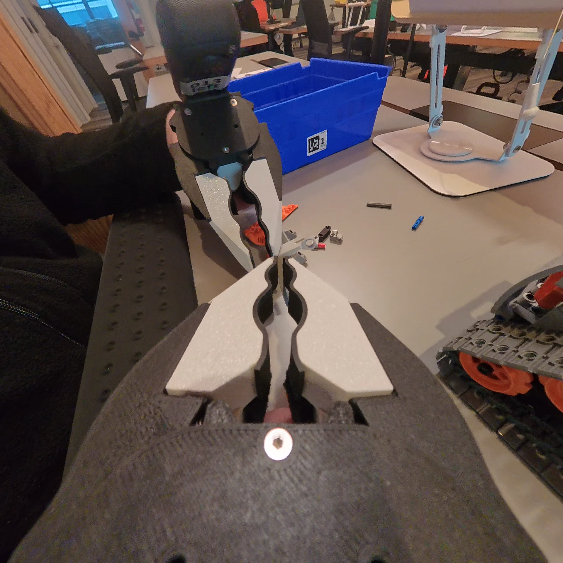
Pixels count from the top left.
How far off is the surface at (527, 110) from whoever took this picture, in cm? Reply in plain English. Measured from the camera, the surface at (527, 110) is 27.9cm away.
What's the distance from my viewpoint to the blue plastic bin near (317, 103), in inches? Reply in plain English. From the viewpoint of this photo, the blue plastic bin near (317, 103) is 13.5in away.
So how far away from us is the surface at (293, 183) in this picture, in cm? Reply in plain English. Relative to the camera, the surface at (293, 183) sits at a depth of 38.1cm.
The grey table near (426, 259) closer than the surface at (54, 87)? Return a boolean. True
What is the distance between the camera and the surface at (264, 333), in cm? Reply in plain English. The camera is separated from the surface at (264, 333) by 8.1cm.
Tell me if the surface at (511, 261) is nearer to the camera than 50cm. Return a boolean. True
